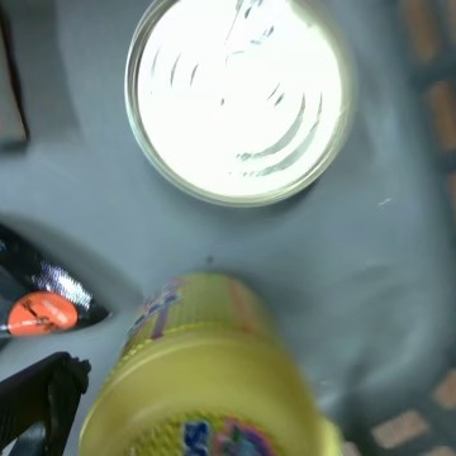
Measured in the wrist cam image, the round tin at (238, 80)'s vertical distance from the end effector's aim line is 5.7 centimeters up.
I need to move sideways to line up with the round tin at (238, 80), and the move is 1.4 centimeters left.
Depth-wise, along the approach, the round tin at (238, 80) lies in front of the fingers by 7.0 centimeters.
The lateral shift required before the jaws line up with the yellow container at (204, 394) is 1.5 centimeters left.
